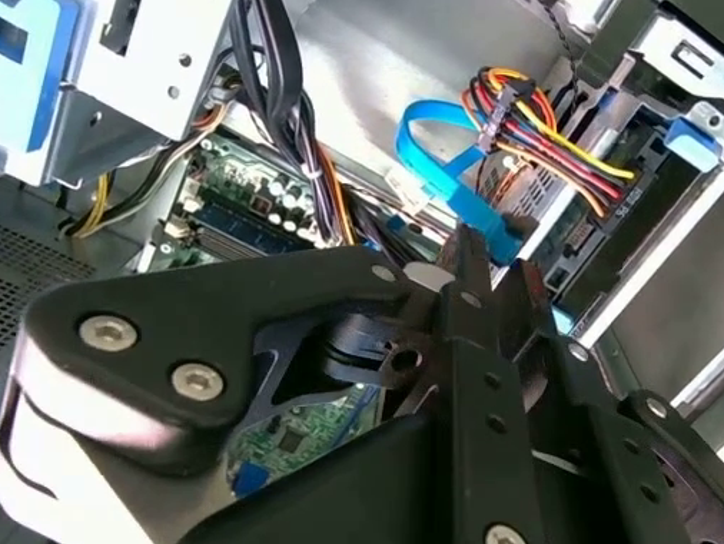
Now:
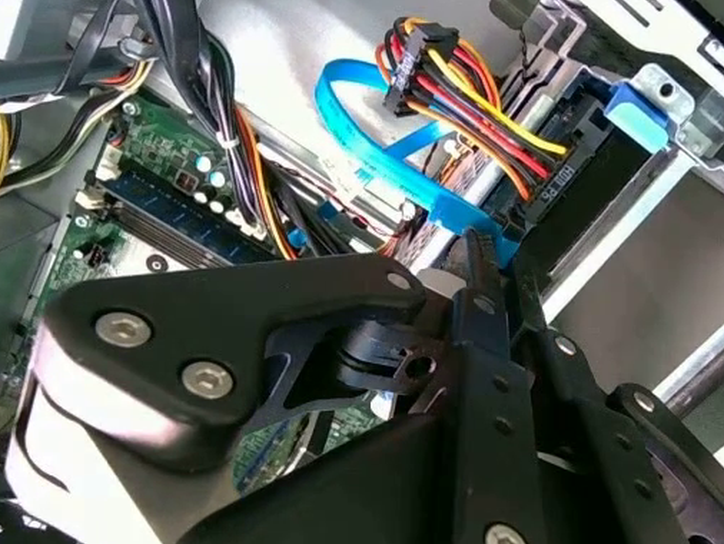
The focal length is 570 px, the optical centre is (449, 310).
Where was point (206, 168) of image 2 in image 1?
[278, 191]
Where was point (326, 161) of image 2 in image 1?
[393, 180]
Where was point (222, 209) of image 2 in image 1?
[295, 227]
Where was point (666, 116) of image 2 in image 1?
[713, 140]
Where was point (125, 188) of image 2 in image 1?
[210, 216]
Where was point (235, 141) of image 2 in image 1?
[319, 171]
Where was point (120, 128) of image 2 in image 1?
[201, 163]
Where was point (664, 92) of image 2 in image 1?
[713, 122]
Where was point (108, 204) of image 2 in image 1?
[192, 231]
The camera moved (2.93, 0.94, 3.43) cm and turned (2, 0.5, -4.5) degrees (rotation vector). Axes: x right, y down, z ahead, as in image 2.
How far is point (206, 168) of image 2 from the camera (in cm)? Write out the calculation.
Same point in image 1: (278, 191)
Lens distortion: small
With the camera's turn undone = (278, 191) rotated by (-2, -0.5, 4.5) degrees = (283, 198)
Disparity in x = 283 - 206 = 77 px
Pixels from centre = 283 - 449 = -166 px
Depth = (focal length * move right - pixels from centre * move ahead) / disparity = (570 * 2.93 - (-166) * 3.43) / 77 = (1670.1 - (-569.38)) / 77 = 2239.48 / 77 = 29.1 cm
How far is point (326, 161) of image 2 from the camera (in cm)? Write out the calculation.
Same point in image 1: (393, 180)
Lens distortion: small
With the camera's turn undone = (393, 180) rotated by (-2, -0.5, 4.5) degrees = (398, 197)
Disparity in x = 398 - 326 = 72 px
Pixels from centre = 398 - 449 = -51 px
Depth = (focal length * move right - pixels from centre * move ahead) / disparity = (570 * 2.93 - (-51) * 3.43) / 72 = (1670.1 - (-174.93)) / 72 = 1845.03 / 72 = 25.6 cm
